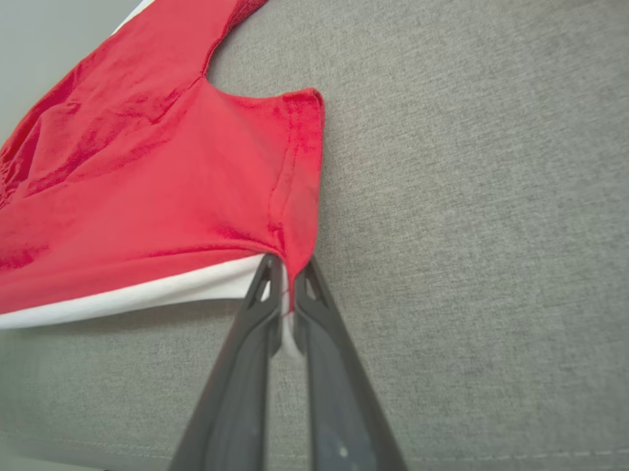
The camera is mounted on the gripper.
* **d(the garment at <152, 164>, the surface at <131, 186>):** 2.0 cm
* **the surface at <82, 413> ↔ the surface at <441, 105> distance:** 26.9 cm
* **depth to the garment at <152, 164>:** 20.2 cm
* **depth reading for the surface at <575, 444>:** 11.1 cm
